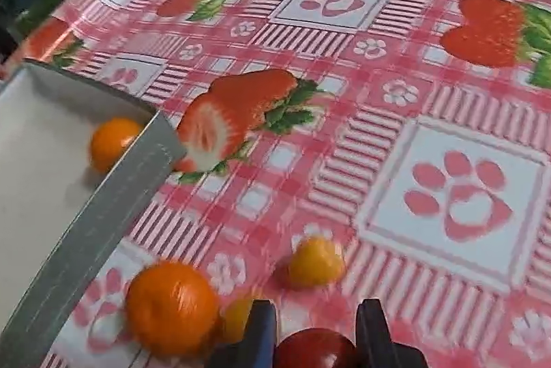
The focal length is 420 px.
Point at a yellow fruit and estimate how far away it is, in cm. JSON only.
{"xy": [318, 264], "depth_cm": 16.0}
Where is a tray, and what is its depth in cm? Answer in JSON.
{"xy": [15, 224], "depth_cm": 23.2}
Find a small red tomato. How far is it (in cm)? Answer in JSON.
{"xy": [314, 360], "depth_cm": 11.2}
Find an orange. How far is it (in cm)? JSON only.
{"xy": [170, 304], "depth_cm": 14.7}
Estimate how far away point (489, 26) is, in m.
0.226
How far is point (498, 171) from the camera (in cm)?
17.7
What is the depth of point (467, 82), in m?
0.207
